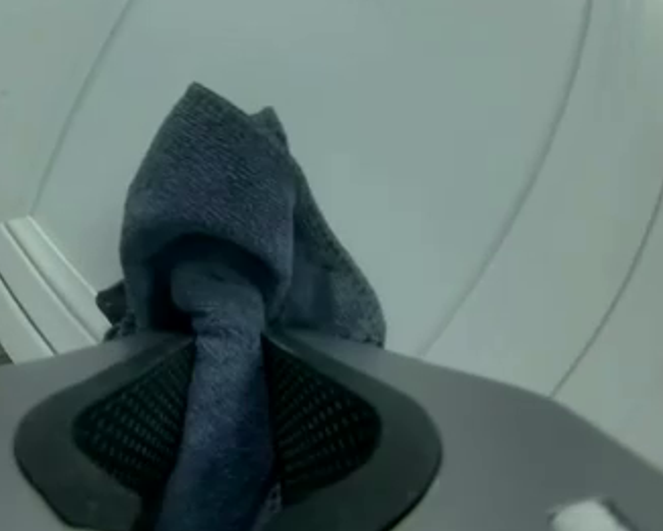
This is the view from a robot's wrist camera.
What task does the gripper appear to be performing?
The gripper appears to be holding and moving a piece of cloth.
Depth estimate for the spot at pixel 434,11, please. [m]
Approximately 0.080 m.
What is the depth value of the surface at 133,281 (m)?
0.094 m, roughly.
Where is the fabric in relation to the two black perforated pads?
The fabric is held between the two black perforated pads.
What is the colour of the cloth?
The cloth is dark greyish blue.
